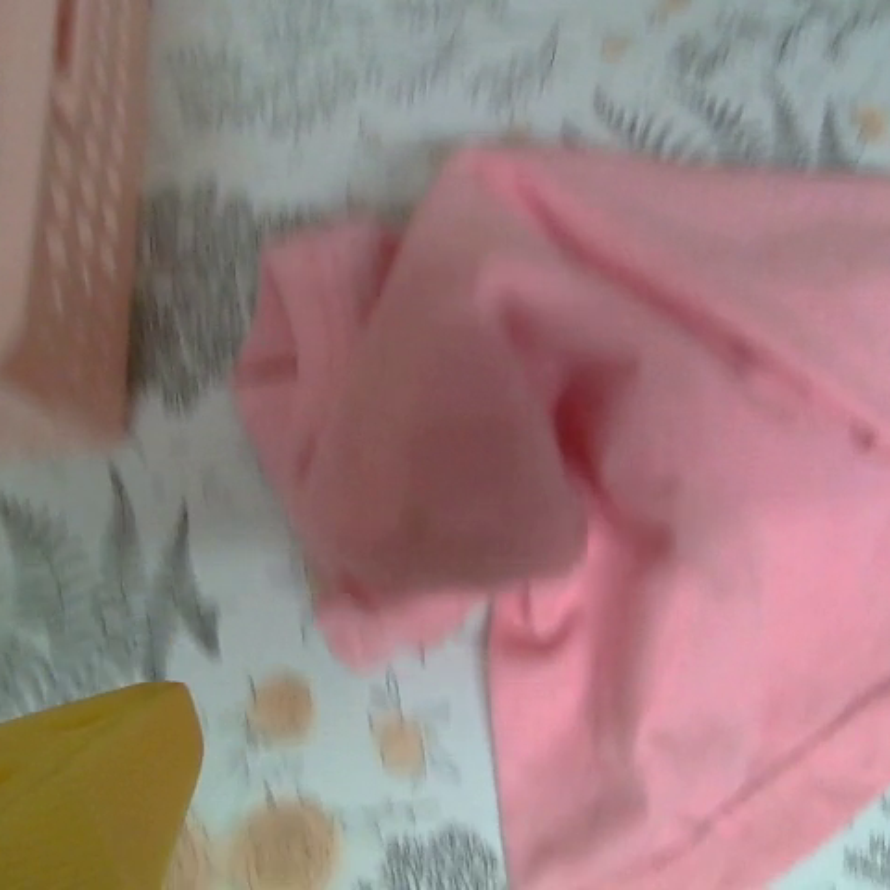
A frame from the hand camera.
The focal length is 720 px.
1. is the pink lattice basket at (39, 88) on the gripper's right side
Nope
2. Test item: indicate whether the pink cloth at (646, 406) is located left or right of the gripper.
Pretty sure it's right.
